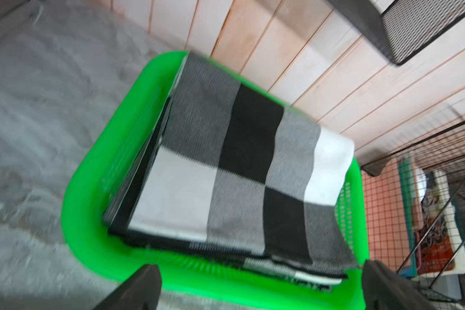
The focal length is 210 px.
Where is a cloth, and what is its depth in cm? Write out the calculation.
Position in the image: (238, 181)
Edge pixels: (149, 141), (346, 244)
Size in pixels = √((346 − 149)² + (244 − 141)²) = 222 px
Physical size ≈ 30.5 cm
Distance from the camera = focal length × physical size / size in pixels = 210 × 30.5 / 222 = 28.9 cm
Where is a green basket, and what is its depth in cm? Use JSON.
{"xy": [191, 275], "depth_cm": 19.9}
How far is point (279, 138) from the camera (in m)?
0.330
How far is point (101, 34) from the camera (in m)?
0.347
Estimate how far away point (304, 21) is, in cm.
35.5
